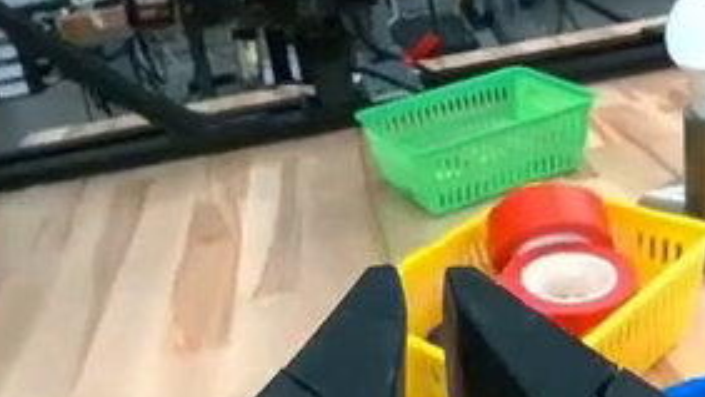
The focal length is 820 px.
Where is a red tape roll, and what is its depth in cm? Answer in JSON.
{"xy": [551, 213], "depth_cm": 39.3}
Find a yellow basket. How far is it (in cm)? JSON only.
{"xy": [668, 240], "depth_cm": 39.9}
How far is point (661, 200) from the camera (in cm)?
50.0
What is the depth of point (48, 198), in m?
0.739
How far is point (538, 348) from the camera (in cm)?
8.0
